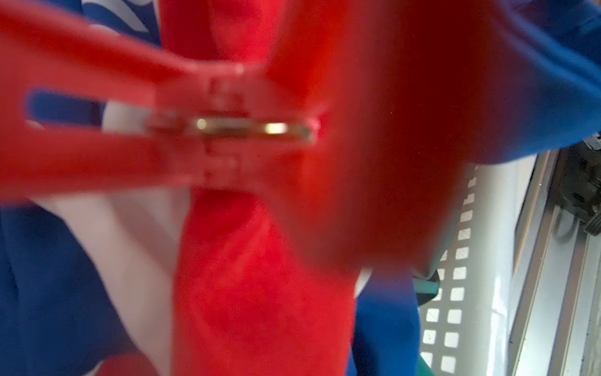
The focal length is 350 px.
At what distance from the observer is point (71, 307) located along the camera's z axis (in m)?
0.09

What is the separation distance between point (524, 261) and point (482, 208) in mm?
153

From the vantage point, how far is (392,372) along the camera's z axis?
0.14 m

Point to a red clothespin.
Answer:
[218,88]

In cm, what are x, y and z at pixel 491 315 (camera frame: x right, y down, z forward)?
(8.3, 5.2, 18.3)

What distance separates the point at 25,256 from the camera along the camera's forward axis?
0.09 meters

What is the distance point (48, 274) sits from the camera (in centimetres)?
9.1

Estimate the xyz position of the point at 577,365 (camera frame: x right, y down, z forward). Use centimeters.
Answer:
(19.4, 11.6, 30.7)

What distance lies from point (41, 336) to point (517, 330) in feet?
1.04

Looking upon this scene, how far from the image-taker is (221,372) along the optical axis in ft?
0.21

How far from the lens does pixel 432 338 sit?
19.8 centimetres

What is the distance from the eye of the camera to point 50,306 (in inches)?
3.61

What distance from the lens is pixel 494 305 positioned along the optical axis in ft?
0.61

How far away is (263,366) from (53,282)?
0.215 ft
